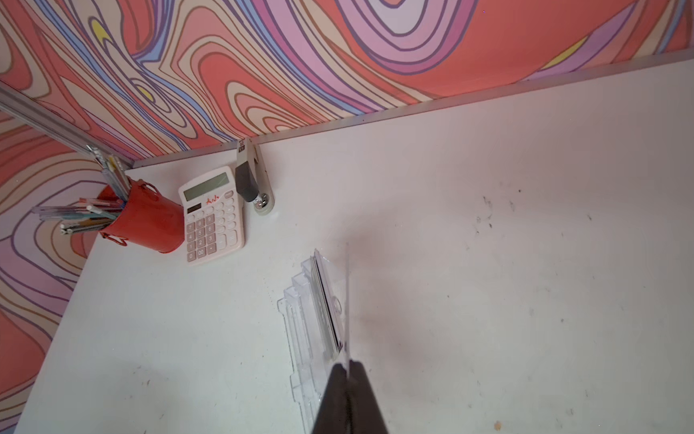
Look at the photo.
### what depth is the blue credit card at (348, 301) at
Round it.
35 cm.

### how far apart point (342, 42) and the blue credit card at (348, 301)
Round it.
34 cm.

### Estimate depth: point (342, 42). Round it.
39 cm.

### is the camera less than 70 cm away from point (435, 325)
Yes.

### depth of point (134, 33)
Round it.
41 cm.

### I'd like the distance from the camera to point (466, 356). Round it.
29 cm.

